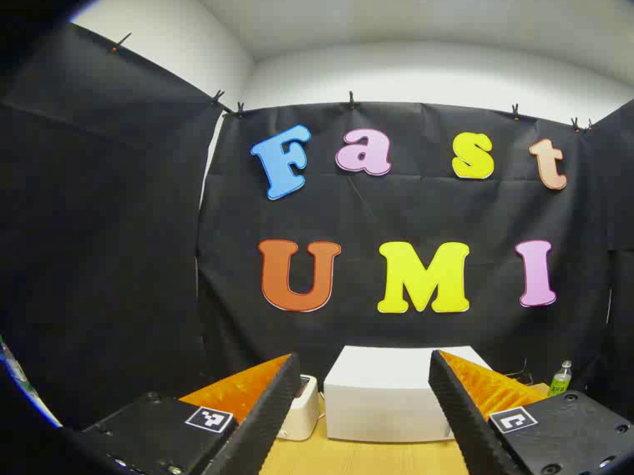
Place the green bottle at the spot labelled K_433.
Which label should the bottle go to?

K_433

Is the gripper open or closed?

The gripper is open.

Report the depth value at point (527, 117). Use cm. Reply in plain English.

I'd say 85.1 cm.

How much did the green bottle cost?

Can't tell from the photo.

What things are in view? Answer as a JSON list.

["gripper fingers", "black cloth backdrop", "colourful letters", "clips", "white box-like object", "small white device", "green bottle", "wooden table"]

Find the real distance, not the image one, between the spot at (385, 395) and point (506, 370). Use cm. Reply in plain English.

My estimate is 65.3 cm.

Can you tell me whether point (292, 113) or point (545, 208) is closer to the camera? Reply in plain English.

Point (545, 208) is nearer the lens.

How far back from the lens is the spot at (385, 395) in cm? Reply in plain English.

45.3 cm or so.

